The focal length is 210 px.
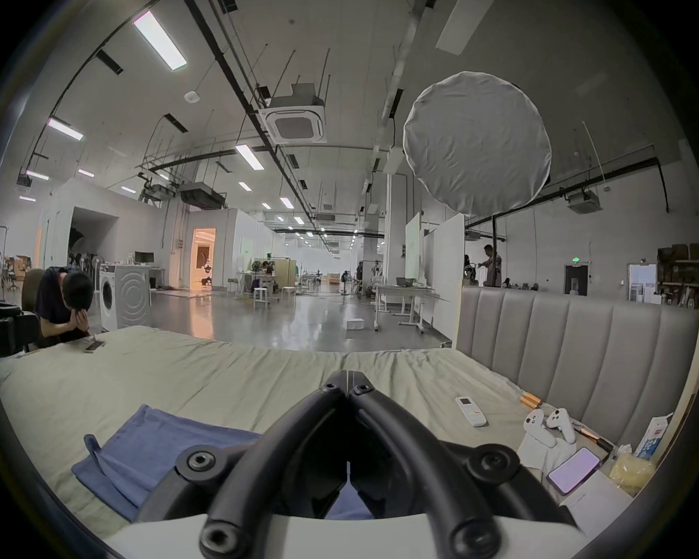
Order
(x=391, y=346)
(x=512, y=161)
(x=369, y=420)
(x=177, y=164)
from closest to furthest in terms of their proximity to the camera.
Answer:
1. (x=369, y=420)
2. (x=512, y=161)
3. (x=391, y=346)
4. (x=177, y=164)

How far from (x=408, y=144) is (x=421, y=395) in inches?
48.70

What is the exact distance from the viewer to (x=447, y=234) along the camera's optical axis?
2954 mm

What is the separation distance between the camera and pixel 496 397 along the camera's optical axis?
1.687 ft

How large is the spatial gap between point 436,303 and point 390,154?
3.11m

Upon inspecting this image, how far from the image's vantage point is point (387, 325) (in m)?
3.67

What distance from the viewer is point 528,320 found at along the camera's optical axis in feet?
1.84

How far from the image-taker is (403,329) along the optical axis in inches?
137.37

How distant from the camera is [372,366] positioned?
83.7cm

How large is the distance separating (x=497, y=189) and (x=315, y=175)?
24.183 feet

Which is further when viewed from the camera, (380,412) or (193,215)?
(193,215)

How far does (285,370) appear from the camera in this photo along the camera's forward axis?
734mm

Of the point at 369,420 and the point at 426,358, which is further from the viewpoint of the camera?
the point at 426,358

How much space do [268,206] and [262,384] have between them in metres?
8.34

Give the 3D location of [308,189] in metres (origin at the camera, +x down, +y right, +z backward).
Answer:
(-3.581, -1.613, -7.897)

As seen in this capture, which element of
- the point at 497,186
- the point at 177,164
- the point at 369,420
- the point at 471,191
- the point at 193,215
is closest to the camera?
the point at 369,420

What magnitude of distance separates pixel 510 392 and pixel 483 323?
0.35 m

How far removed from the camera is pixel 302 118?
2627 millimetres

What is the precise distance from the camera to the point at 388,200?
621.6 centimetres

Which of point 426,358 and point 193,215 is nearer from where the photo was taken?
point 426,358

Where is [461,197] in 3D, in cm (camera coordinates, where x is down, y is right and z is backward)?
(-48.3, 65.5, -107.5)

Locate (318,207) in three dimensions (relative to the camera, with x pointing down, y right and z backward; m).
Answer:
(-2.967, -1.249, -8.350)

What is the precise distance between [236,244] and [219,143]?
341.6cm
